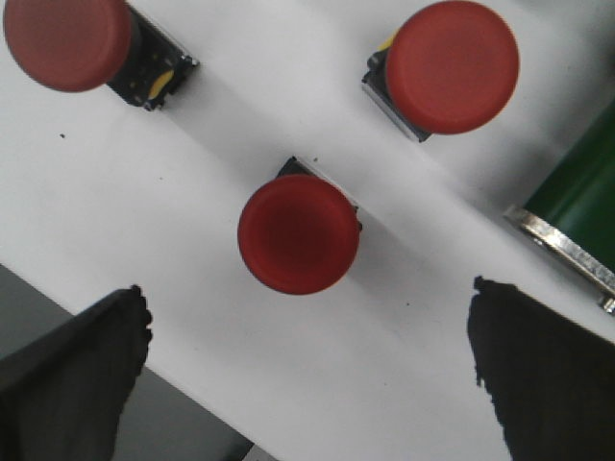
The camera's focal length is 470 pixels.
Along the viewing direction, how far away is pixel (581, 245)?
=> Approximately 14.8 cm.
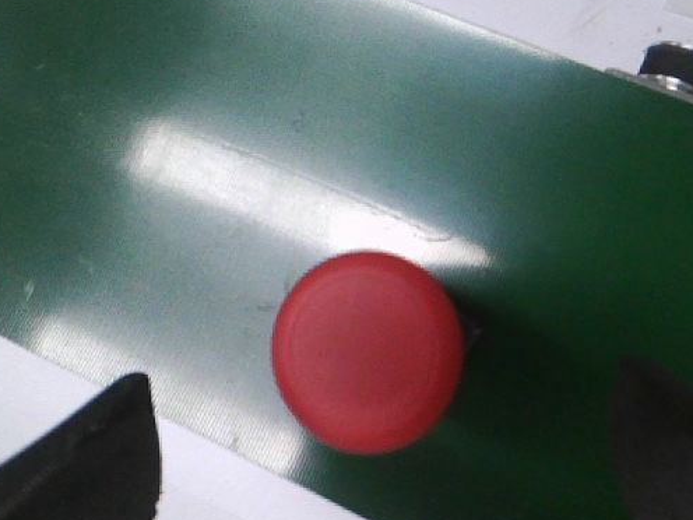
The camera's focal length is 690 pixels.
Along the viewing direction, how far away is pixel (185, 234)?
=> Approximately 22.1 cm.
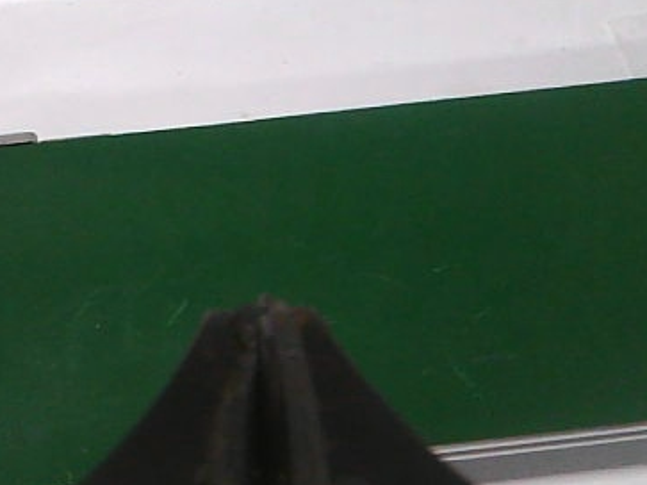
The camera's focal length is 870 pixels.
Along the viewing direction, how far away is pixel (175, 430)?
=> Approximately 8.4 cm.
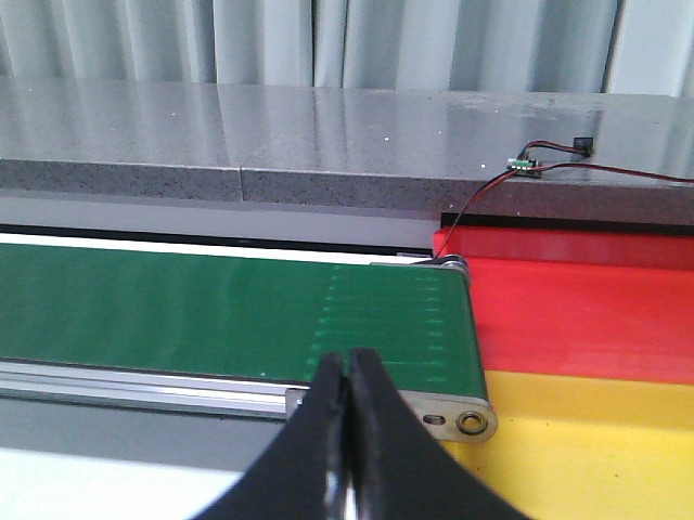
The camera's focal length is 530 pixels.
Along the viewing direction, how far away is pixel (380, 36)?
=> Approximately 107.4 cm.
